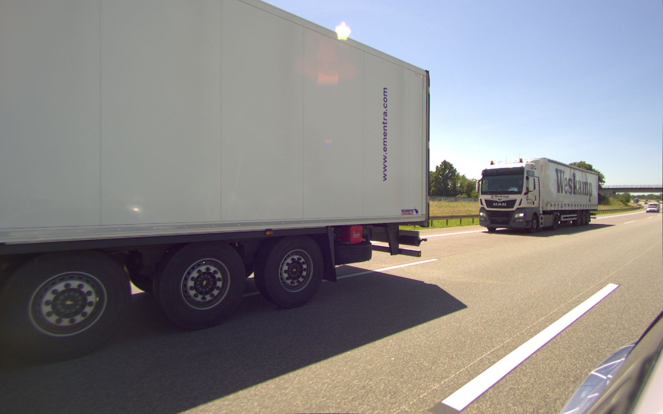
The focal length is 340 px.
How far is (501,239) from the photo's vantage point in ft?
46.5

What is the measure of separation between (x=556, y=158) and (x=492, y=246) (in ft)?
38.1

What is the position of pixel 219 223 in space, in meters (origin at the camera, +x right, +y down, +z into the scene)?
(-1.26, 0.23, 4.04)

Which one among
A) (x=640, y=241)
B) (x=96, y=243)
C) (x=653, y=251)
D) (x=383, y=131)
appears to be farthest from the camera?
(x=640, y=241)

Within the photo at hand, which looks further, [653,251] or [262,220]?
[653,251]

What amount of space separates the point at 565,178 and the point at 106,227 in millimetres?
24803

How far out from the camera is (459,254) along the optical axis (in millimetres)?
9987

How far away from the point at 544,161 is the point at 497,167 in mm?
2896

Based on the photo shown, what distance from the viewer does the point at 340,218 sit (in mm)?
5250

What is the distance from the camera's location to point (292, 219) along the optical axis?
4867mm

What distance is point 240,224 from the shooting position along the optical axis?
4210 mm

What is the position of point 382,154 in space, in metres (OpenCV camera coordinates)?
(0.97, -0.81, 5.97)

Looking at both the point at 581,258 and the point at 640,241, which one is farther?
the point at 640,241

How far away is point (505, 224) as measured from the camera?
1813 centimetres

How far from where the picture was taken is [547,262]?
8533mm

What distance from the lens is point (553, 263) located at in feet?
28.2

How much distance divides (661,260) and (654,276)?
287cm

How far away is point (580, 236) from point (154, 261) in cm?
1728

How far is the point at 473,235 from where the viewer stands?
1600cm

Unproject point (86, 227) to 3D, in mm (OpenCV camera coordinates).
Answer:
(-2272, 220, 3235)

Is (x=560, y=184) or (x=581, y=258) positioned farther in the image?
(x=560, y=184)

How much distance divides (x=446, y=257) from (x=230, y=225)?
6.99 m

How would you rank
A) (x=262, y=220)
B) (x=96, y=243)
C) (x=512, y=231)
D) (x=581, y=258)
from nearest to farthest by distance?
(x=96, y=243) < (x=262, y=220) < (x=581, y=258) < (x=512, y=231)
